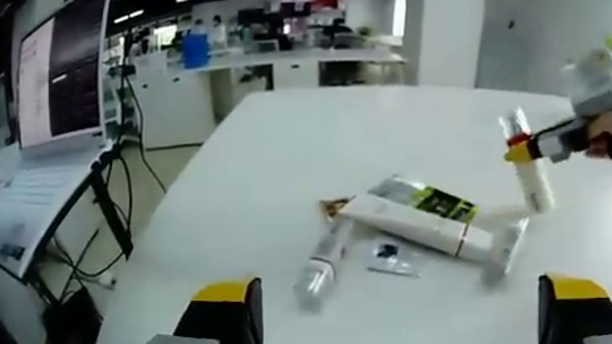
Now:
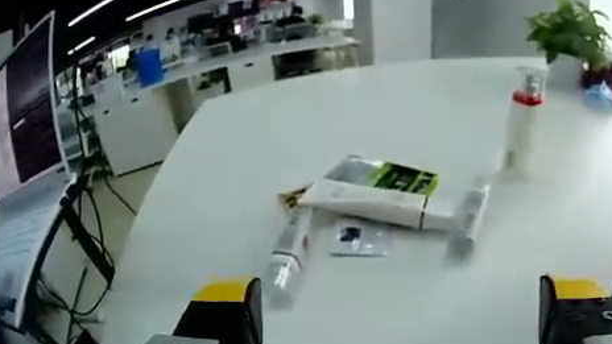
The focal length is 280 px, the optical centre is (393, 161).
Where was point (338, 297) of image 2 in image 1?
[369, 310]
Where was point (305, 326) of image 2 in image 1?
[331, 334]
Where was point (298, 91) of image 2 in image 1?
[342, 101]
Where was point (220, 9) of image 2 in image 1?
[272, 7]
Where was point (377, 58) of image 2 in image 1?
[422, 79]
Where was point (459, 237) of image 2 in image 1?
[494, 269]
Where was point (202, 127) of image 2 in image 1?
[242, 121]
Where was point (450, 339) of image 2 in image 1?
out of view
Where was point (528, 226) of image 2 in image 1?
[557, 266]
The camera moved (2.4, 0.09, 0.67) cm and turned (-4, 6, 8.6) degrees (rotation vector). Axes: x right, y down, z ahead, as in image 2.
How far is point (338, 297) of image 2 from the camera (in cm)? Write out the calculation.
Same point in image 1: (369, 310)
Lens distortion: too large to triangulate
Estimated depth ≈ 24.1 cm
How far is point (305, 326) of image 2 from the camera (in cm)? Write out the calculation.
Same point in image 1: (331, 334)
Lens distortion: too large to triangulate
Estimated depth ≈ 21.1 cm
